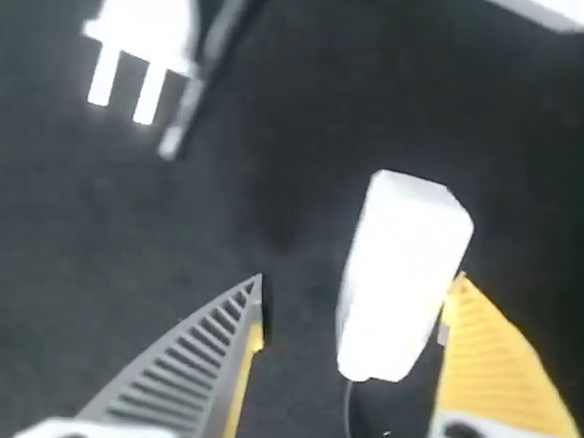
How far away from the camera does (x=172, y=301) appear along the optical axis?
0.464ft

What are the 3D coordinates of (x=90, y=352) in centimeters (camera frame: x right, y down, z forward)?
(-6.5, 4.3, 14.8)

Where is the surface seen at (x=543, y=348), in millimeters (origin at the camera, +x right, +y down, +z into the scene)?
(77, 40, 141)

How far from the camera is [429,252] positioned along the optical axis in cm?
10.7

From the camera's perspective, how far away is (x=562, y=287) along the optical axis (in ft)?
0.442

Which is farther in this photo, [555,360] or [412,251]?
[555,360]

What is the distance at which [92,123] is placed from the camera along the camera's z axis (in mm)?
126

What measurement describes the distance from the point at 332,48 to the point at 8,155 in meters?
0.095

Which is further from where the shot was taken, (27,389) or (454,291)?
(27,389)

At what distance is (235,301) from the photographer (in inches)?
4.47

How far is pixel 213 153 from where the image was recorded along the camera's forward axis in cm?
12.7

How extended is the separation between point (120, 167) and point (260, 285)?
0.172 ft

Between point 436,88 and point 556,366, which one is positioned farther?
point 556,366

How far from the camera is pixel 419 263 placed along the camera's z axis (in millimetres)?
108

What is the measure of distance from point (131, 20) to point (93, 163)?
0.137ft

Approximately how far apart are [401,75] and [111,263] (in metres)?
0.099

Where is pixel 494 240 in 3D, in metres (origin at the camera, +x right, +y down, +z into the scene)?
(0.058, 0.006, 0.131)

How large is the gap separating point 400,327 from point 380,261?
19 millimetres

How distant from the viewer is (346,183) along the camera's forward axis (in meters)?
0.128

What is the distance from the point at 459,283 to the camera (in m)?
0.120

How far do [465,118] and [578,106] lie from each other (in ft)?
0.095
